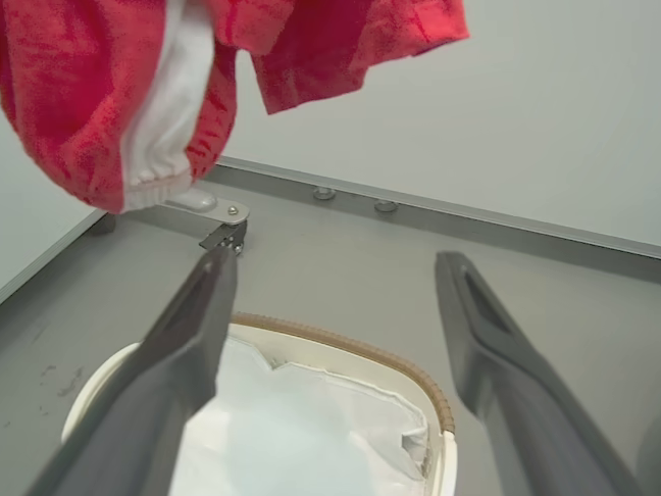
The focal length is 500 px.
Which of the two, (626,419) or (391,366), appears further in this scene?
(626,419)

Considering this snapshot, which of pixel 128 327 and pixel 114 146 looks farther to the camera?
pixel 128 327

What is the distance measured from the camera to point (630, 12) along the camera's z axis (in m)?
0.496

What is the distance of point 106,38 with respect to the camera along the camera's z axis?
0.122 m

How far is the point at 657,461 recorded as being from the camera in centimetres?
52.5

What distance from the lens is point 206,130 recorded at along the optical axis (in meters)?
0.152

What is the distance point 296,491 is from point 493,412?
43.5cm

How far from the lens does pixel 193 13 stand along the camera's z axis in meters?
0.127

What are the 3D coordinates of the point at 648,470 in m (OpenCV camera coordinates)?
(0.323, 0.226, 0.517)

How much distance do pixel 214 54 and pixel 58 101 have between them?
44 millimetres

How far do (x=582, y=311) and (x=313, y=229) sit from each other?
40.5cm

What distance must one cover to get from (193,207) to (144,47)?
639 mm

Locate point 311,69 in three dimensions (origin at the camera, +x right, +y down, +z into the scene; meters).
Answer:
(-0.006, -0.059, 0.163)

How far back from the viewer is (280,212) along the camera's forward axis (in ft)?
2.786

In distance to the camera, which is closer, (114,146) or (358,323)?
(114,146)

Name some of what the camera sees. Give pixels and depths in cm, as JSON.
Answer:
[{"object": "basket", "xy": [291, 456], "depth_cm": 48.8}]

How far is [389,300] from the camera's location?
0.696m

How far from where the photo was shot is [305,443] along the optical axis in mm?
496
